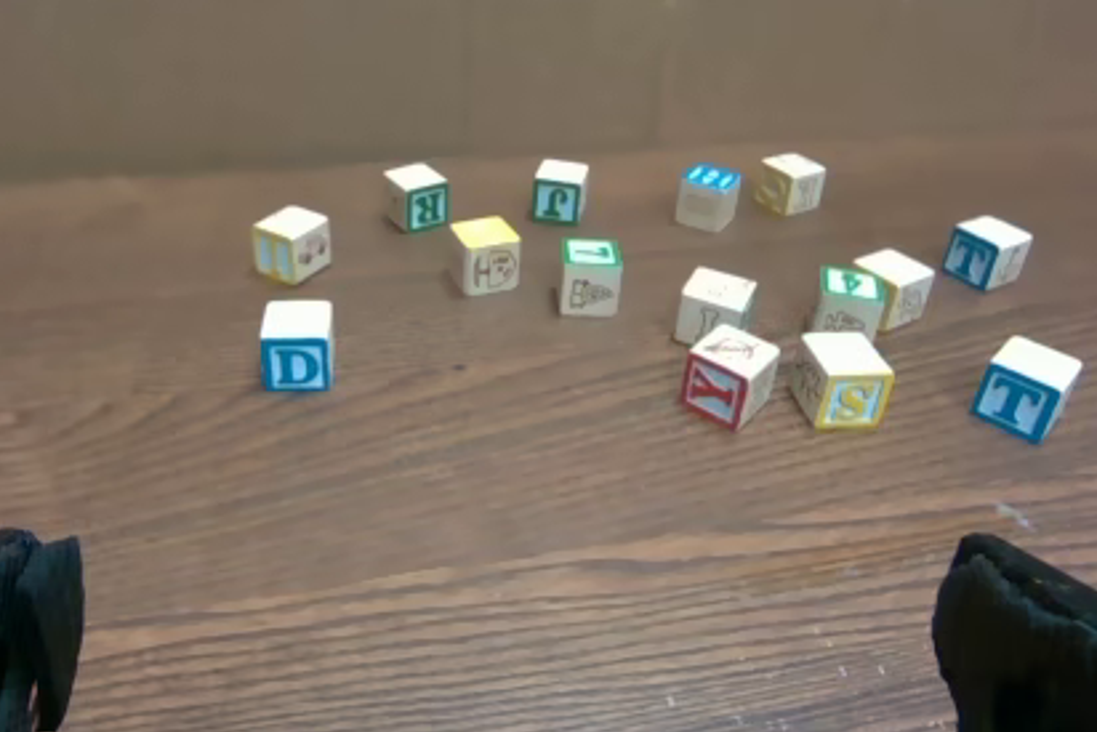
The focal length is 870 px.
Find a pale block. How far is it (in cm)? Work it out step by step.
Position in the image: (730, 358)
Edges: (710, 416), (747, 334)
Span in the image = √((747 - 710)² + (416 - 334)²) = 90 px
Real span ≈ 4.0 cm
Depth = focal length · real span / span in the image = 870 · 4.0 / 90 = 38.7 cm
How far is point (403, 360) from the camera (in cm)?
41.4
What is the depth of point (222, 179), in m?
0.586
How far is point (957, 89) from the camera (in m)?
0.698
